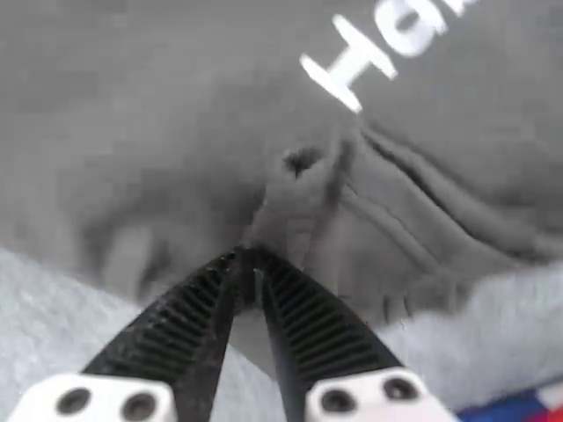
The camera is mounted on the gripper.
How far away from the viewer does the point at (x=487, y=195) sit, in mm?
Answer: 133mm
How far away from the viewer does the point at (x=485, y=337) sit, in mm?
Answer: 170mm
How far away from the viewer does the point at (x=504, y=291) sit, in mm?
Answer: 158mm
How far away from the viewer does the point at (x=62, y=353) sit, in mm?
Answer: 189mm
